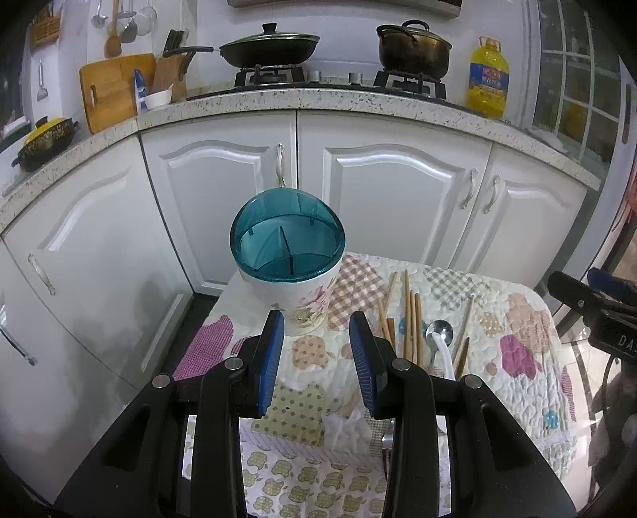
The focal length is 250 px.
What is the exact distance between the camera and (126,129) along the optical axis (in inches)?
15.97

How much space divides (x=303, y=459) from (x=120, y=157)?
0.713 m

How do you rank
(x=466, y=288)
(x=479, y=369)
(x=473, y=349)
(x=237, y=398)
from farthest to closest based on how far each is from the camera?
(x=466, y=288) > (x=473, y=349) > (x=479, y=369) > (x=237, y=398)

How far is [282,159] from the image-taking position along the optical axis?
0.511m

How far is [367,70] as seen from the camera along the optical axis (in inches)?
29.66

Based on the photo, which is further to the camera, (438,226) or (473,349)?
(438,226)

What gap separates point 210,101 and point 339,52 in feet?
2.175

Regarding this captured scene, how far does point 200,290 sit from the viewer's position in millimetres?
894

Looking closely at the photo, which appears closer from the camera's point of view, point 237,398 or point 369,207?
point 237,398

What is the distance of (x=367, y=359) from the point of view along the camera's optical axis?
0.272 feet

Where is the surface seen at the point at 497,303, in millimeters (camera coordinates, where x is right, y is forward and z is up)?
(308, 327, -71)

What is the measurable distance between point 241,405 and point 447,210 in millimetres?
608

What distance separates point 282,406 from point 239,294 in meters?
0.177

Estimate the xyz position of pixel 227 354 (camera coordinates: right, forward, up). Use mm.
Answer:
(-108, 274, -115)

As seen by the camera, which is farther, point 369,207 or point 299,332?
point 369,207

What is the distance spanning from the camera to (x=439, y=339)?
27.5cm

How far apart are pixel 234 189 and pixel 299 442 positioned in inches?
22.01

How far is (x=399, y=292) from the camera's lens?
353mm

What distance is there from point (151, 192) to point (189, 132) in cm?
24.5

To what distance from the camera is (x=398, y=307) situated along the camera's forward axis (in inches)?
13.09

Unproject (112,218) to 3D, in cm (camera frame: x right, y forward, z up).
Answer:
(-51.4, 45.9, 10.8)

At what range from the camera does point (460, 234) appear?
57.3cm

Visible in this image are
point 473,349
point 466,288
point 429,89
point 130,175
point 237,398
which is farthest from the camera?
point 429,89
